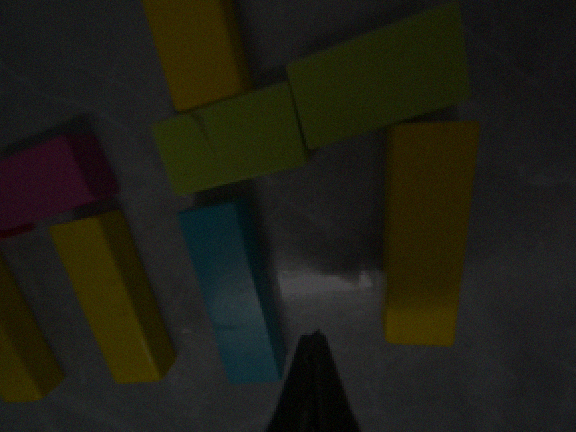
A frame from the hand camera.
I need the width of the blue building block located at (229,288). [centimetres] 3.3
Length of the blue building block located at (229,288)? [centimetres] 9.0
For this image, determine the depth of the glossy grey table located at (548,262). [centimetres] 10.8
